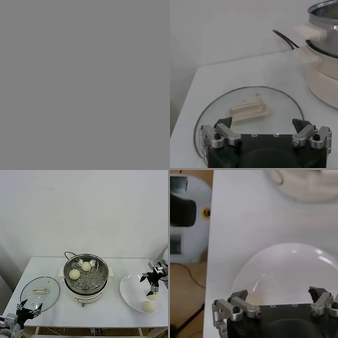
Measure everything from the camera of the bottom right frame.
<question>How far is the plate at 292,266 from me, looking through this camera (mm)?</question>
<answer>It's about 386 millimetres away.</answer>
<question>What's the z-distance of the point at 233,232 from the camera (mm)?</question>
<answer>I'd say 419 millimetres.</answer>
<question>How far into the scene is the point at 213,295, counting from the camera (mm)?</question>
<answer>About 398 millimetres.</answer>
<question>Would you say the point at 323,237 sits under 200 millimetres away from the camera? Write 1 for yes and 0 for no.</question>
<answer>0</answer>
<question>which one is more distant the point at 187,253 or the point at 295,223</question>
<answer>It's the point at 187,253.</answer>
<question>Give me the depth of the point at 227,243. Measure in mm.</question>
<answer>About 415 millimetres from the camera.</answer>
